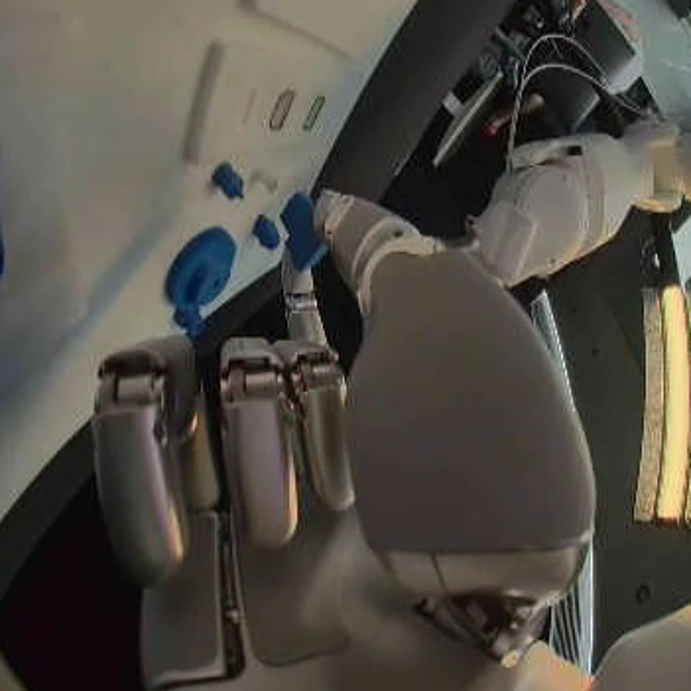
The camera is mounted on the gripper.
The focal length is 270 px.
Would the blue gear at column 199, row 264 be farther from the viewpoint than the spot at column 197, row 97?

Yep.

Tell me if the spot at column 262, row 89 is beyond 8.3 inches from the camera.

Nope.

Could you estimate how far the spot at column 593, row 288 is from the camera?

1.527 meters.

